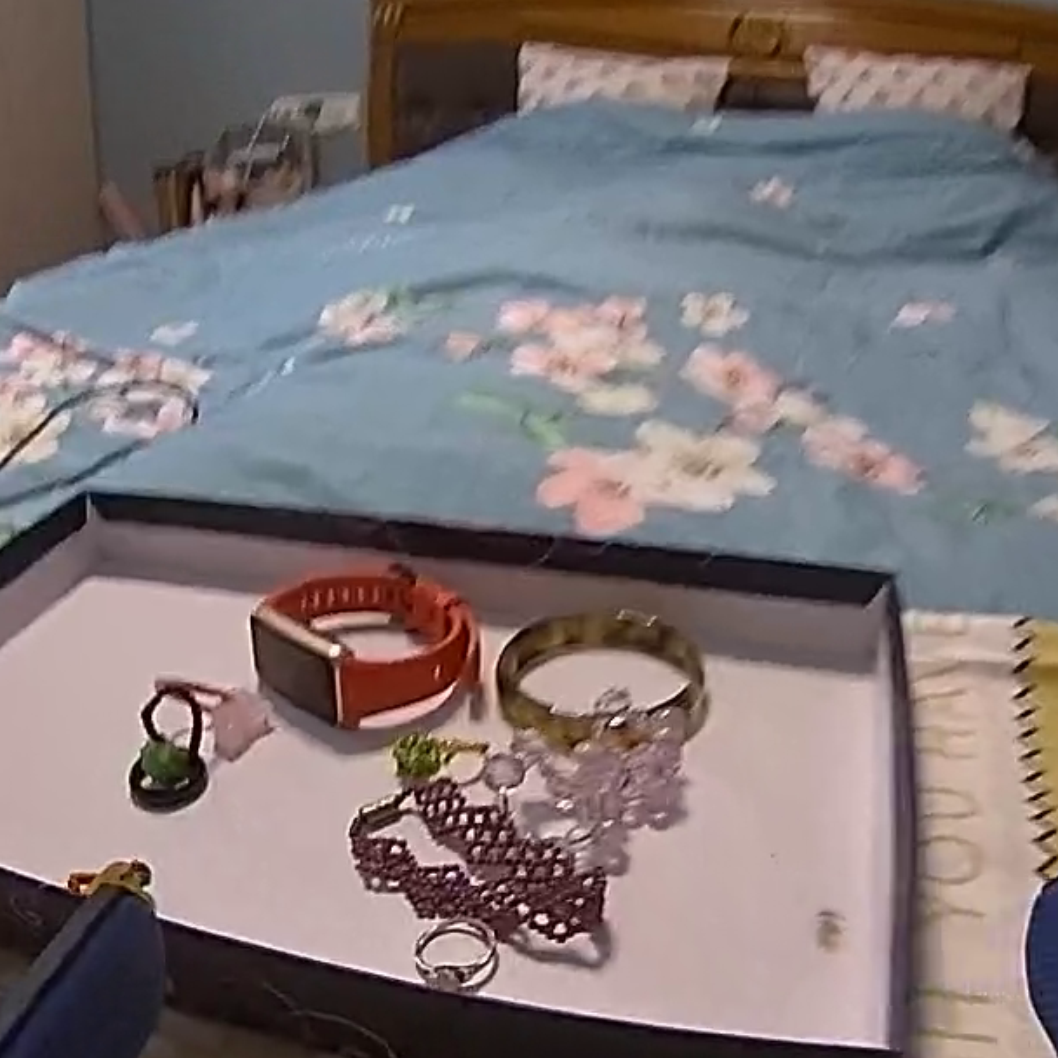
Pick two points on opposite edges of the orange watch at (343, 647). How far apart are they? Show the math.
Actual span: about 6.8 cm
Edge pixels: (257, 677), (468, 604)
Apparent span = sqrt((468 - 257)^2 + (677 - 604)^2) = 223 px
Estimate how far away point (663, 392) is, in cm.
73.0
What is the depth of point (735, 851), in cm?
25.8
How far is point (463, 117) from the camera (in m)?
2.193
